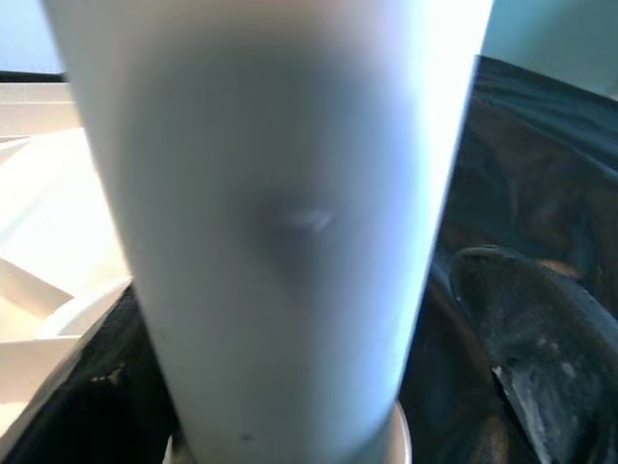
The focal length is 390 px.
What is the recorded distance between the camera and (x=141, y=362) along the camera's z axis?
0.063m

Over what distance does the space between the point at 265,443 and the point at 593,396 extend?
0.165 feet

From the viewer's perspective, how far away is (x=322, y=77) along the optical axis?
0.201 feet

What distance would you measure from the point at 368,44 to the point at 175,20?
4.6 centimetres

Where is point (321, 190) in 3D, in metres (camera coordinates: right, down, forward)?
(0.002, -0.006, 0.063)

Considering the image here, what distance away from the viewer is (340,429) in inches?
2.56

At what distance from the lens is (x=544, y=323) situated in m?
0.073

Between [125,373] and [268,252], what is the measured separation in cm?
3.0

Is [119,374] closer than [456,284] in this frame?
Yes

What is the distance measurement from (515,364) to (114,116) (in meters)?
0.083

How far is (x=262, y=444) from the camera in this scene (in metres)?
0.061

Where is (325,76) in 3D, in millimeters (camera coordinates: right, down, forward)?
(3, -24, 62)

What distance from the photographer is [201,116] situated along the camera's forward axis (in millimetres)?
52

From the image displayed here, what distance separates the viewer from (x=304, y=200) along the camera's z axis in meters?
0.060

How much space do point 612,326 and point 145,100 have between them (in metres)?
0.077

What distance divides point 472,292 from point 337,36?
0.192 feet

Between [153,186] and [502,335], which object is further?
[502,335]

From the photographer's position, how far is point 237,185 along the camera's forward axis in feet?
0.183

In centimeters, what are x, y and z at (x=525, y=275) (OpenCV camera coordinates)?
(4.1, 0.9, 7.4)

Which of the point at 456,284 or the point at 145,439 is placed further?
the point at 456,284

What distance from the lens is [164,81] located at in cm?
4.7
